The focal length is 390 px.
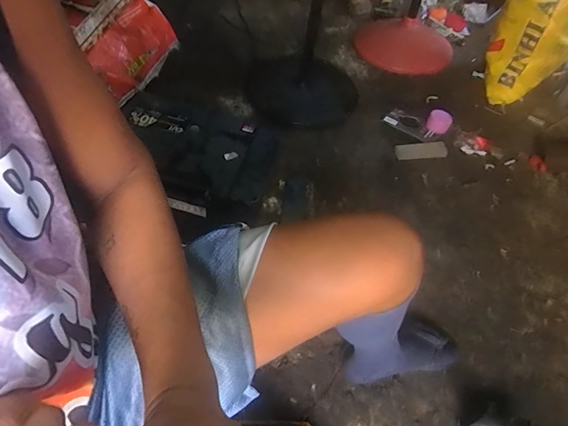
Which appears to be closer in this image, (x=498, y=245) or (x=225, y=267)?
(x=225, y=267)

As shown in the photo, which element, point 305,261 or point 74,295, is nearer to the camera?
point 74,295

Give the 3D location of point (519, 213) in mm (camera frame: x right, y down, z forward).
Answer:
(650, 1, 1074)

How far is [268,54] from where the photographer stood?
1420 mm

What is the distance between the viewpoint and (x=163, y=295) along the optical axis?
0.996 feet

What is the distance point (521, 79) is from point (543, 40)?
125mm

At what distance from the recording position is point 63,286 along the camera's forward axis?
0.267 m

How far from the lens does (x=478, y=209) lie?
1.057 meters

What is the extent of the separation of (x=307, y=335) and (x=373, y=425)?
44.0 centimetres

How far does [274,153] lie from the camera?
0.932 m

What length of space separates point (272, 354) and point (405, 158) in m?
0.908

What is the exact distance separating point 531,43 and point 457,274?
0.814 meters

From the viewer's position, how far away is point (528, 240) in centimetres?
101.6

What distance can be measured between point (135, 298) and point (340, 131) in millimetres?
1013

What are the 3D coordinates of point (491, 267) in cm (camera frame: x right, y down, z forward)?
(50.7, 13.3, 95.0)

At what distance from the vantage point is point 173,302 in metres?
0.304

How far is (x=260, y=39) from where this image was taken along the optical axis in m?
1.527

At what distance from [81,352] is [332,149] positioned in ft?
3.202

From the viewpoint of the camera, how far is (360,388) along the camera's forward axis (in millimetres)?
772

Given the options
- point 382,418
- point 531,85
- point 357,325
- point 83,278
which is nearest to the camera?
point 83,278

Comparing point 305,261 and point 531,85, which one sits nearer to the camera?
point 305,261

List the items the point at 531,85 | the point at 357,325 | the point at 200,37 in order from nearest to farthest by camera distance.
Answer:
the point at 357,325
the point at 531,85
the point at 200,37

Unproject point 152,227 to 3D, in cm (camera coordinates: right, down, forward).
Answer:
(-11.4, 1.3, 33.7)
